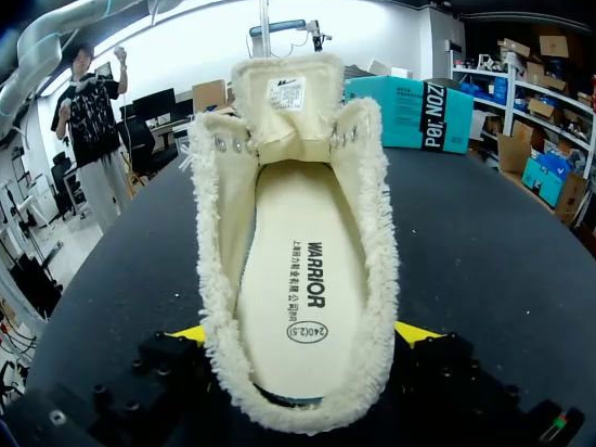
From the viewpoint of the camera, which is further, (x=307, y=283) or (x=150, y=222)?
(x=150, y=222)

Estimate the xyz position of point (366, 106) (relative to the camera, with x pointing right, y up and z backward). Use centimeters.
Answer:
(3.4, 5.9, -9.9)

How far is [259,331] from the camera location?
0.09m

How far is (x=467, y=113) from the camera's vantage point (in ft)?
1.15

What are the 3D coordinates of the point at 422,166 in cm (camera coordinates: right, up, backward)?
(20.1, 9.6, -32.5)

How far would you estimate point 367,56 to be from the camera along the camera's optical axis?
105.99 inches

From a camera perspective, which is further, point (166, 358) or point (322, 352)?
point (322, 352)

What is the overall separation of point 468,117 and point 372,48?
3.43 metres

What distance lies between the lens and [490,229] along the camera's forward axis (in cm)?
17.7

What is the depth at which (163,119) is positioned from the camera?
247.3cm

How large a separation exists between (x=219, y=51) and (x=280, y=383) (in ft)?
11.56

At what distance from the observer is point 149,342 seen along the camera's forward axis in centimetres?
6.2

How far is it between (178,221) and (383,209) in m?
0.21

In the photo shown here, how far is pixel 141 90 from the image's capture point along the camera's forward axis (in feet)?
7.69

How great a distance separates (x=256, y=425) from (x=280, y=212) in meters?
0.12

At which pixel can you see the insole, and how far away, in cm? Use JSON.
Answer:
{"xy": [305, 285], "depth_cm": 11.0}

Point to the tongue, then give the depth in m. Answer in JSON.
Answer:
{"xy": [294, 96], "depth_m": 0.145}

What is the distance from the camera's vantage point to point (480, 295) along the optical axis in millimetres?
115

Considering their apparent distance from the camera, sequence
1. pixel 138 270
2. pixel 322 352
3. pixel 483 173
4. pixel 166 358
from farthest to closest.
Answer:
1. pixel 483 173
2. pixel 138 270
3. pixel 322 352
4. pixel 166 358
